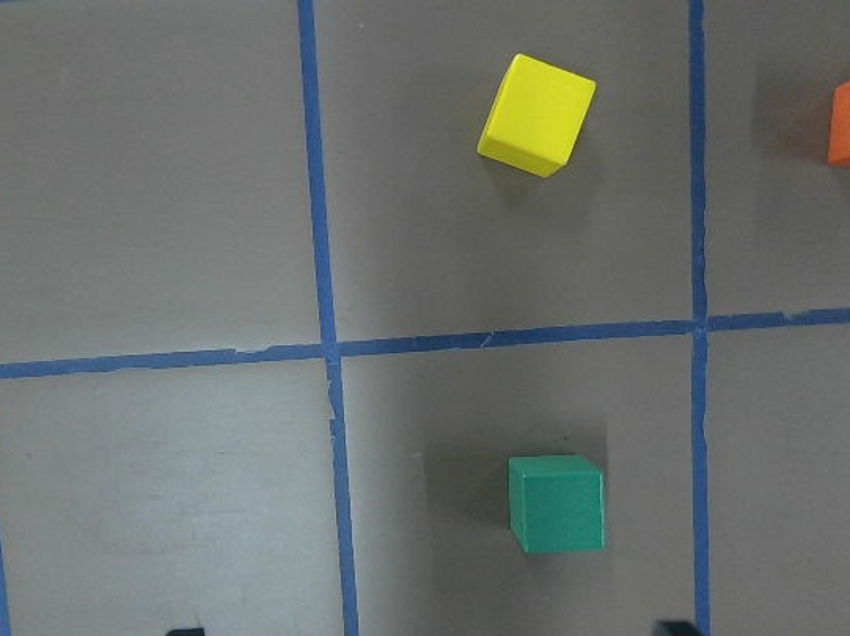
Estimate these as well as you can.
Q: Exceeds 10 cm in width: the green block at (x=556, y=490)?
A: No
Q: From where this photo was taken, how far away is the yellow block at (x=542, y=101) in centimeters? Tell me briefly.
A: It's 41.4 cm away.
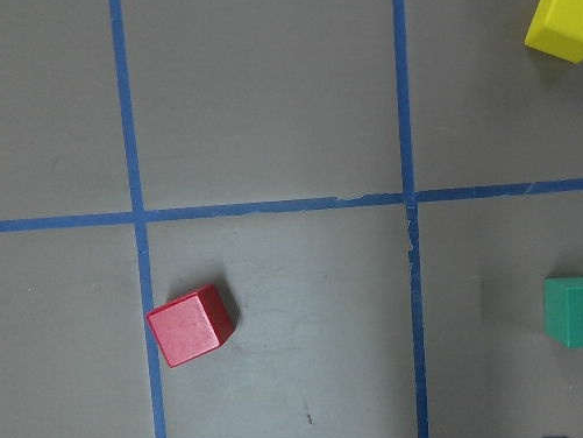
Q: Exceeds 10 cm in width: the red block at (x=192, y=325)?
A: No
Q: From where this photo was taken, how far away is the red block at (x=192, y=325) in centimeters? Tell me briefly.
A: It's 43.7 cm away.
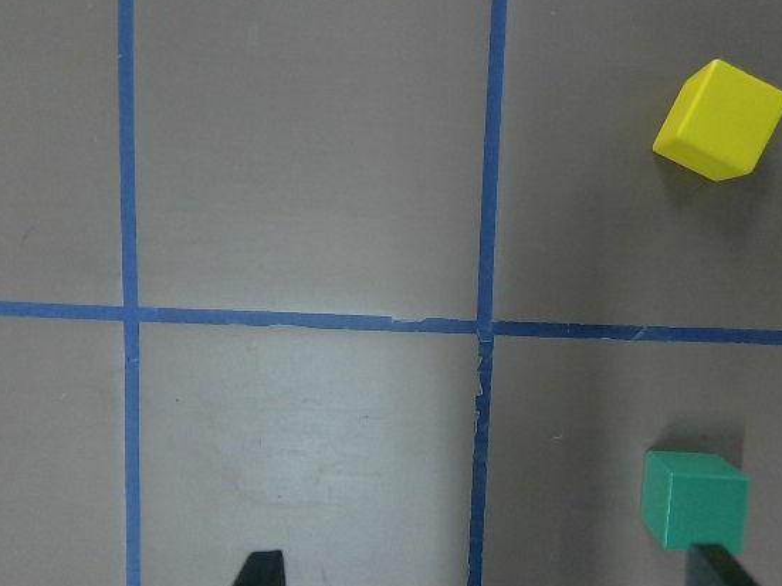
Q: Exceeds 4 cm in width: the yellow block at (x=720, y=124)?
A: Yes
Q: From where this photo was taken, how far away is the yellow block at (x=720, y=124) in centimeters? Tell me briefly.
A: It's 37.7 cm away.
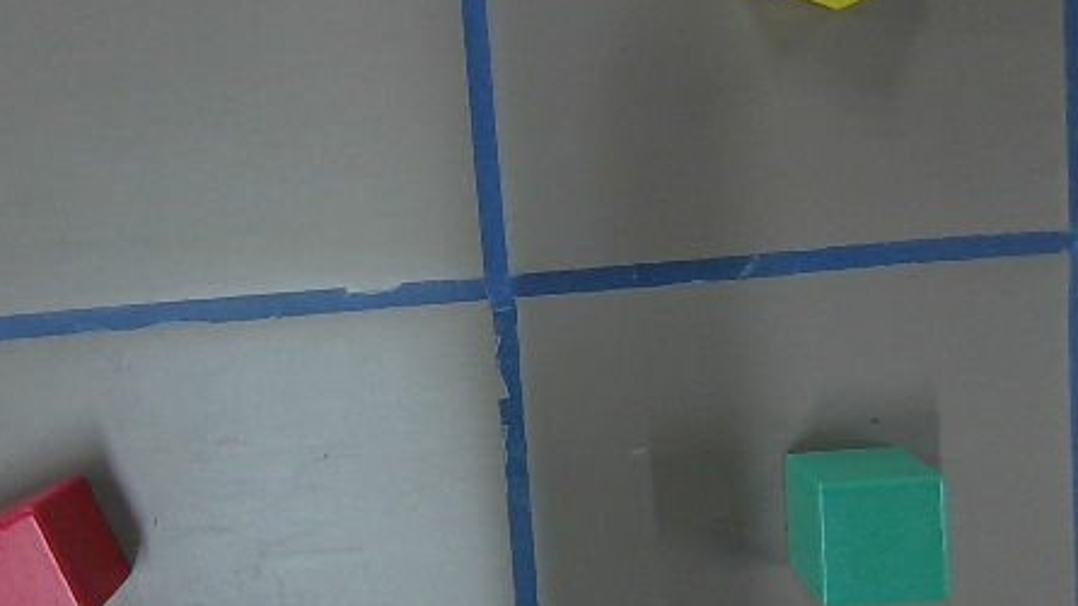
Q: From where this photo was taken, how far away is the green block at (x=866, y=508) in centimeters? Tell me briefly.
A: It's 42.2 cm away.
